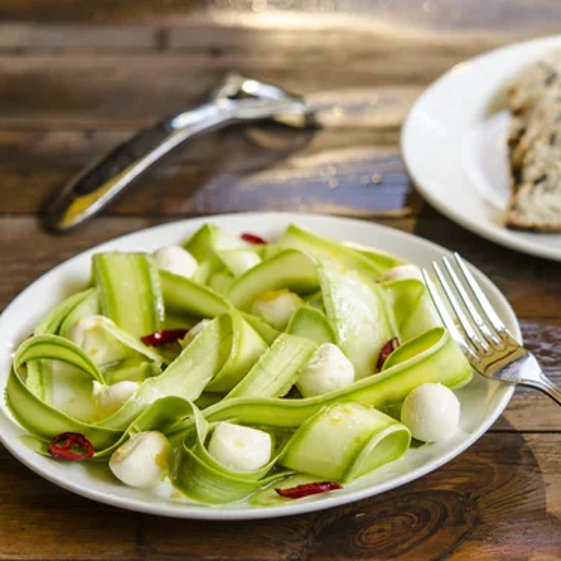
Query: I'm wondering whether the mini mozzarella ball at pixel (142,460) is less wide than 1 cm.
Result: No
Query: What length does the red chili pepper piece at pixel (307,489) have (centimeters)? No need to be exact.
Result: 2 cm
Query: What depth does the camera see the silver fork at pixel (527,373) at (centimeters)? No need to be exact.
Result: 59 cm
